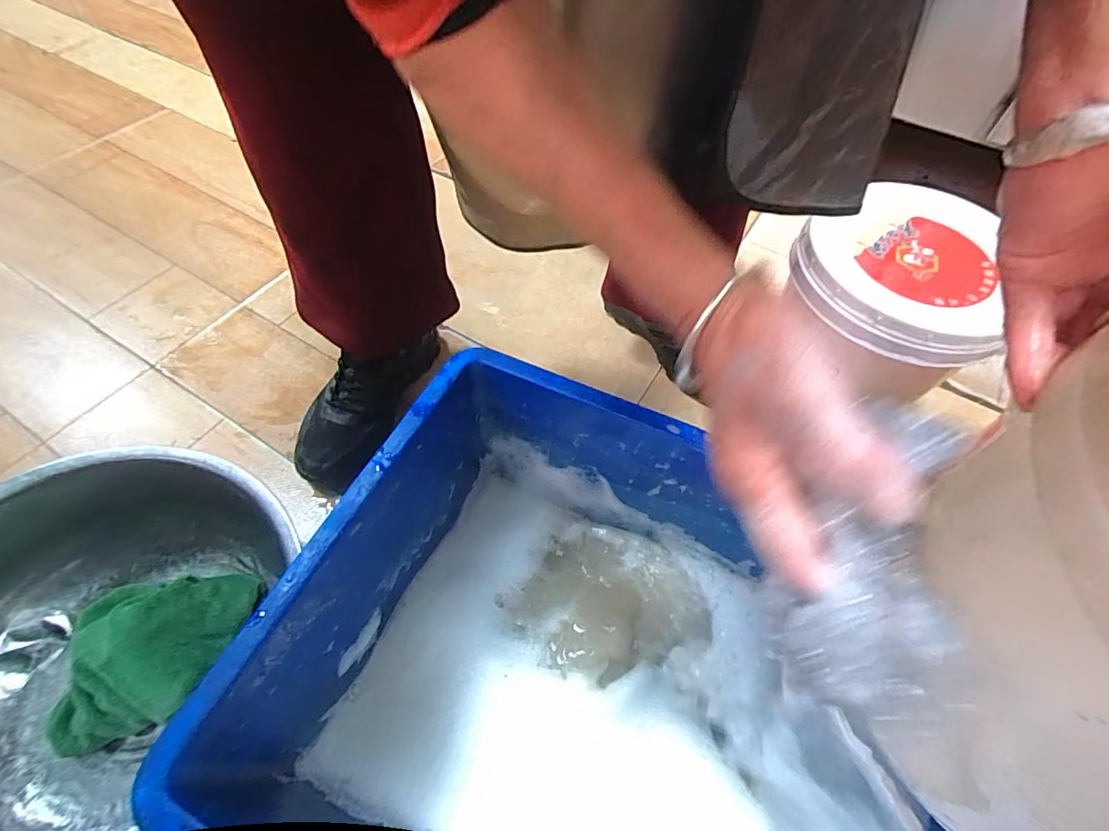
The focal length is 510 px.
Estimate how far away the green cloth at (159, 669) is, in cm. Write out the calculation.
Endpoints: (202, 575), (59, 756)
Actual size ≈ 22.0 cm
Apparent size = √((202 − 59)² + (756 − 575)²) = 231 px
Depth = focal length × actual size ÷ apparent size = 510 × 22.0 ÷ 231 = 48.6 cm
